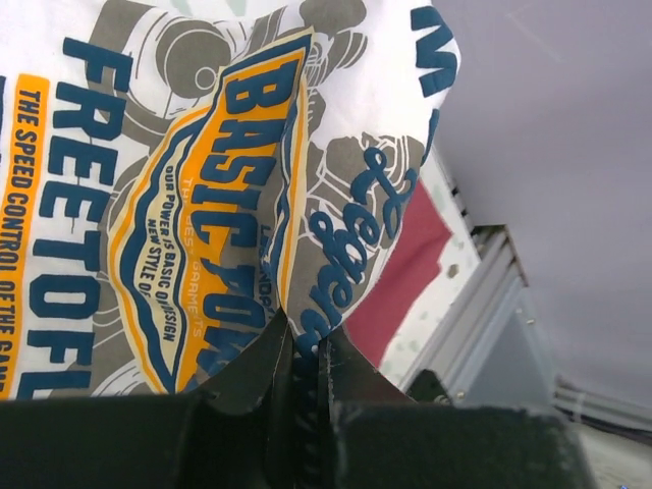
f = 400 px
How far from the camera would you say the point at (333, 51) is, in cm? I'd say 12.1 centimetres.
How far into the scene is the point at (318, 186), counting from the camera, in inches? Approximately 4.5 inches.
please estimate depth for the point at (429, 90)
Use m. I'd estimate 0.124 metres.
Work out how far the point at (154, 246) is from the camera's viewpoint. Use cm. Depth: 18.0 centimetres.
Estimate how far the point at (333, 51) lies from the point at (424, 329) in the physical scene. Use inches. 12.2 inches or so.
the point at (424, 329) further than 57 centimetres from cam nope
